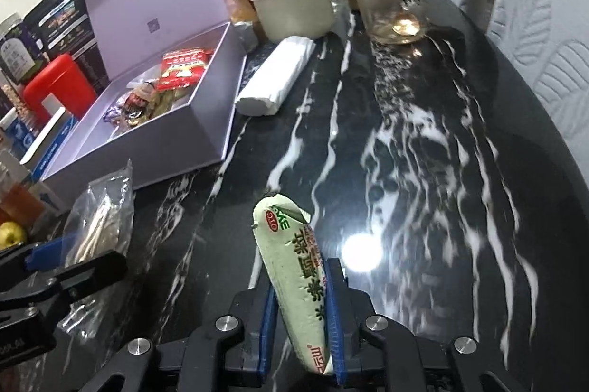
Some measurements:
Suppose the image is a map with north at the bottom. Is the white roll north of the pale green snack packet located at (294, 259)?
no

In a NumPy image array indexed as img[row, col] with row 0 at the top, is the row index of the white roll larger than that of the pale green snack packet located at (294, 259)?
no

A rangefinder aimed at the white roll accidentally measured the pale green snack packet located at (294, 259) instead. Is the resulting reading for the white roll too low or too high?
too low

Were the two exactly the same model, which would appear tinier in this gripper's view, the pale green snack packet located at (294, 259) or the white roll?
the white roll

